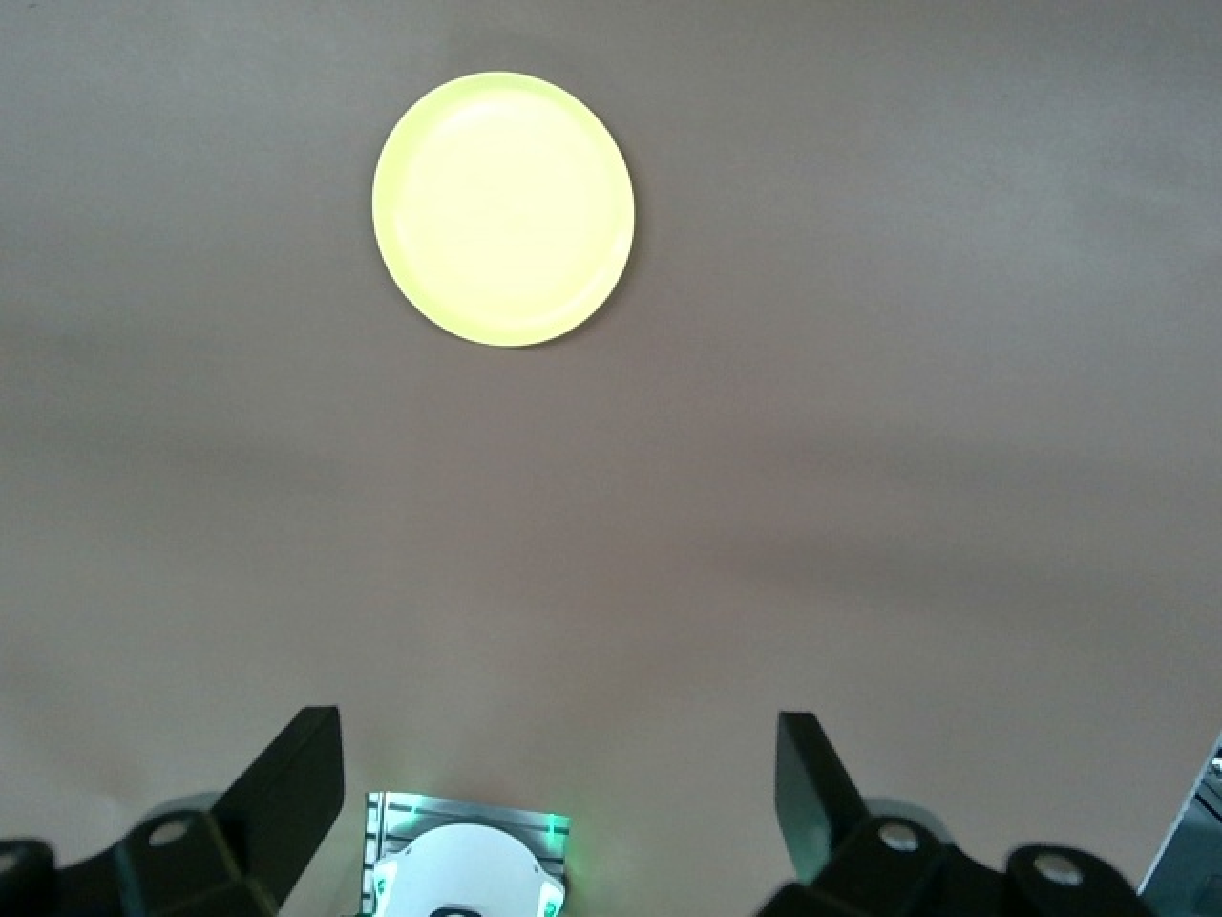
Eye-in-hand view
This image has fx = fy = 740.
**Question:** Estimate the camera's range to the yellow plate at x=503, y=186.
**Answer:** Around 52.9 centimetres.

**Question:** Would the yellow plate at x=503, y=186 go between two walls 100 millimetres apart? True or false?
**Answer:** False.

